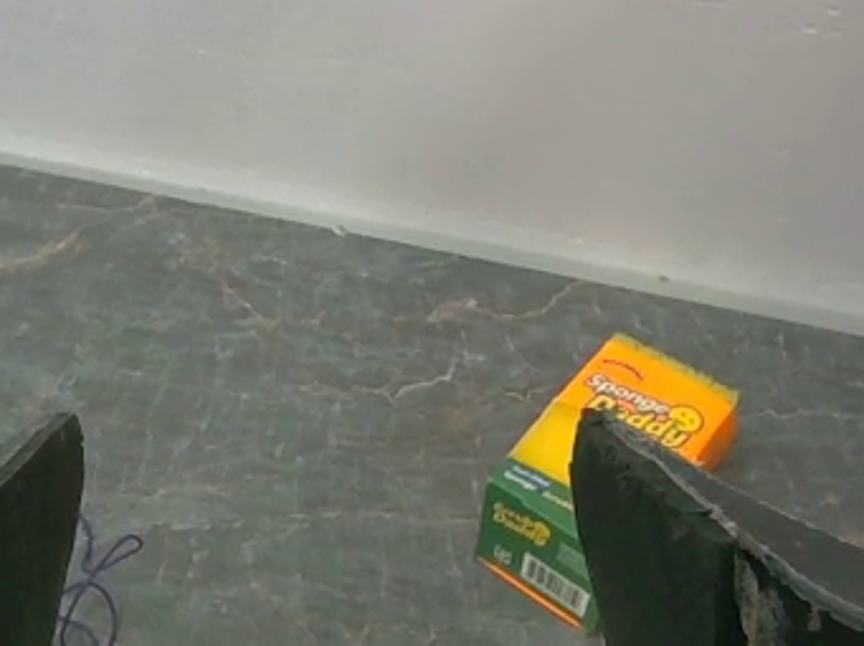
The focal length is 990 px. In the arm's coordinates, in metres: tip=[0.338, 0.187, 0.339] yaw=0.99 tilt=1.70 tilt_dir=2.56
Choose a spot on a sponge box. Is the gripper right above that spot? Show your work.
Sponge box: at (660, 396)
Where the gripper would land: below the picture
Gap right in the picture ≈ 0.158 m
Gap up in the picture ≈ 0.231 m
Picture right, in the arm's axes = (cos(yaw), sin(yaw)) = (cos(0.99), sin(0.99)) = (0.549, 0.836)
Picture up, in the arm's axes = (-sin(yaw), cos(yaw)) = (-0.836, 0.549)
Move = gap right · picture right + gap up · picture up = 0.158 · (0.549, 0.836) + 0.231 · (-0.836, 0.549) = (-0.106, 0.259) m
Target = tip + move = (0.338, 0.187) + (-0.106, 0.259) = (0.232, 0.446) m
Length of the move = √((-0.106)² + 0.259²) = 0.280 m
Lined up (within 0.02 m)? 0.280 ≥ 0.02, so no
